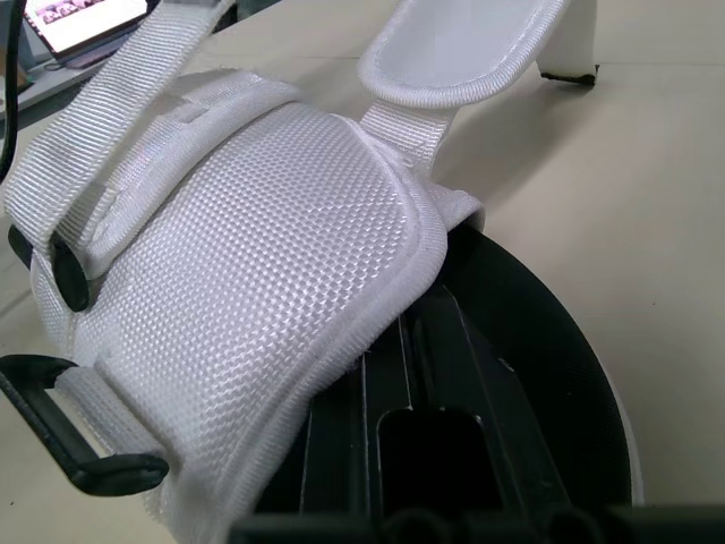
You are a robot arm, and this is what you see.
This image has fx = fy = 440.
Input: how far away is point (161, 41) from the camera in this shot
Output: 0.093 meters
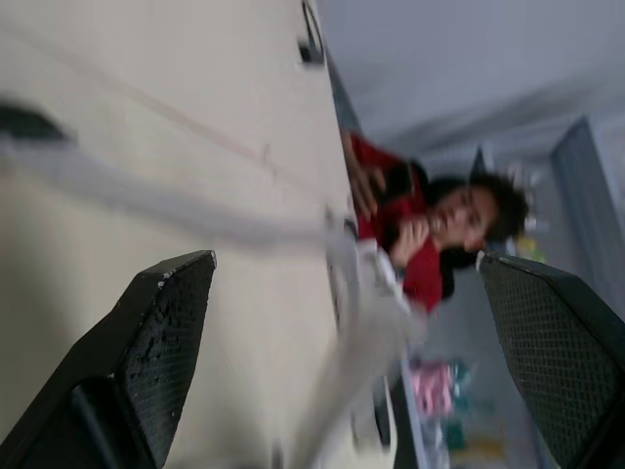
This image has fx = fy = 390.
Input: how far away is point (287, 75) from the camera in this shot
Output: 0.424 meters
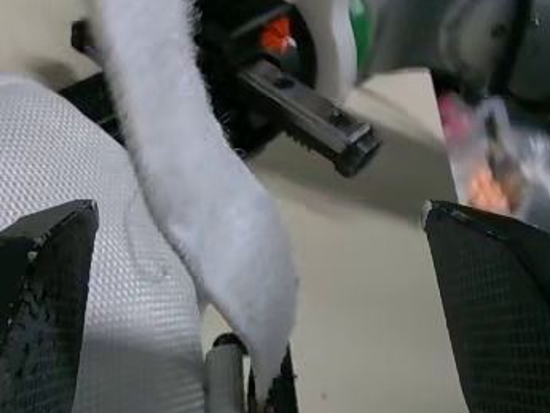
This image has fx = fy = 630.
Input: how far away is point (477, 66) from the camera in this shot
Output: 0.260 meters
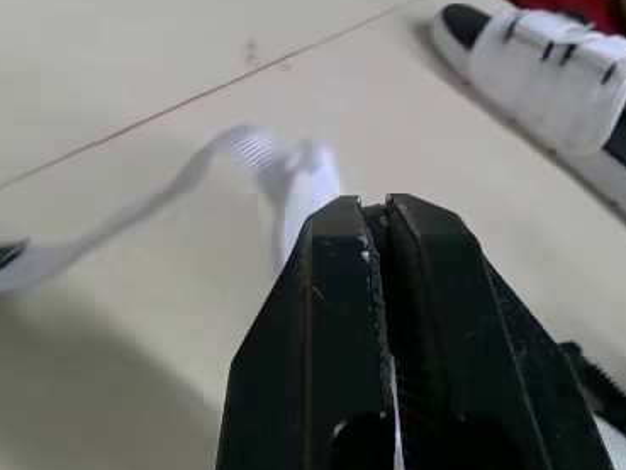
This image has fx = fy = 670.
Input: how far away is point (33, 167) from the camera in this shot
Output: 0.247 meters
